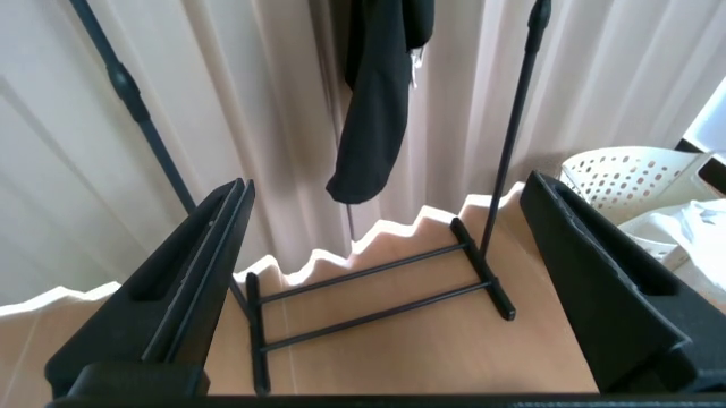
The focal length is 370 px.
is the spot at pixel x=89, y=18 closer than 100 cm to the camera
Yes.
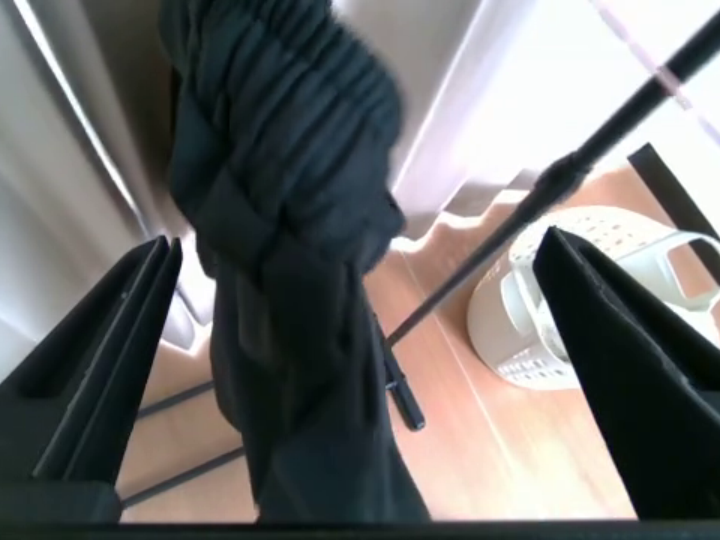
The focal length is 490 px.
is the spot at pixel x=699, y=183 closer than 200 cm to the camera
Yes.
